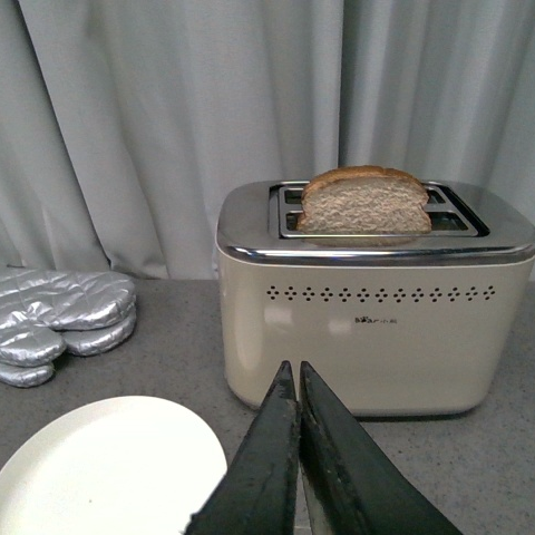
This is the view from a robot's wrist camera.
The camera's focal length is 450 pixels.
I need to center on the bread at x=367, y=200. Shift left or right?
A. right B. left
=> A.
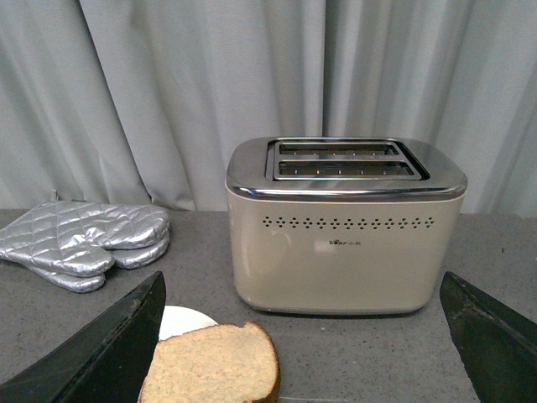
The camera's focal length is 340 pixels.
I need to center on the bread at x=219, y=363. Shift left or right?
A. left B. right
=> A.
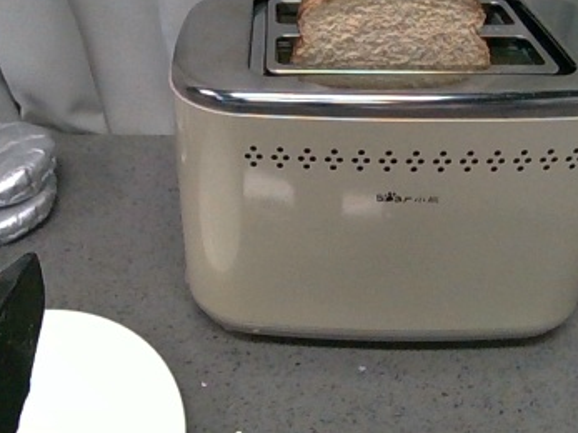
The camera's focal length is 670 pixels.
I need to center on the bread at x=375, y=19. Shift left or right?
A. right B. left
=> A.
